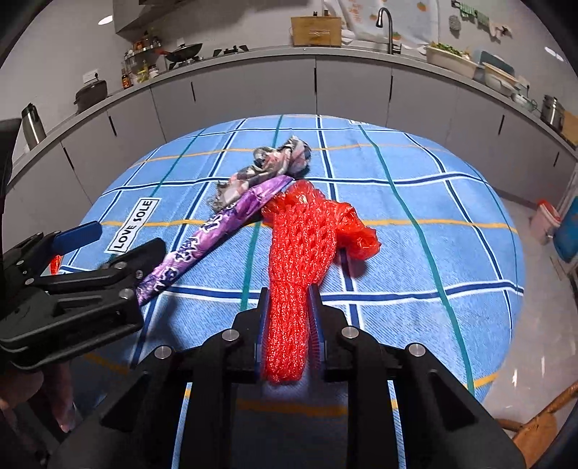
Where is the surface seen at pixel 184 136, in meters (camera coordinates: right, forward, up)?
(-0.210, 0.395, 0.208)

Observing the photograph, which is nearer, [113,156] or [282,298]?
[282,298]

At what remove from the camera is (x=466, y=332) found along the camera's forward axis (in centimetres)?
11.2

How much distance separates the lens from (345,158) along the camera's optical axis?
0.290 meters

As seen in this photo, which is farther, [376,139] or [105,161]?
[105,161]

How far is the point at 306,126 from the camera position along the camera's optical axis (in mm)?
378

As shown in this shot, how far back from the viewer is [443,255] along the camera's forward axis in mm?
163

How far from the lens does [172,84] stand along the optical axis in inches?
46.25

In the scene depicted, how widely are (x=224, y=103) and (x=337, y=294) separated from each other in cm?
150.9

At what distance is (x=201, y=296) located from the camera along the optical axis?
0.164 metres

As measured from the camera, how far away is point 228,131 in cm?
38.5

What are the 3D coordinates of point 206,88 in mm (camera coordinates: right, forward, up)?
(-533, 1184, 989)

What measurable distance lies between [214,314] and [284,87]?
1342 millimetres

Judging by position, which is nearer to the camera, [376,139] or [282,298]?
[282,298]

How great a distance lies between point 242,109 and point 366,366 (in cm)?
152.5

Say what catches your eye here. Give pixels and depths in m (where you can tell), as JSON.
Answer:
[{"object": "white label", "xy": [134, 225], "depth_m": 0.224}, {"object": "red mesh net bag", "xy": [300, 244]}, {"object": "wooden chair", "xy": [538, 428]}, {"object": "blue checked tablecloth", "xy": [415, 230], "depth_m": 0.188}]

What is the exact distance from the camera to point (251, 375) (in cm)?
6.2

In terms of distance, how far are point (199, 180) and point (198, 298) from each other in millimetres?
175
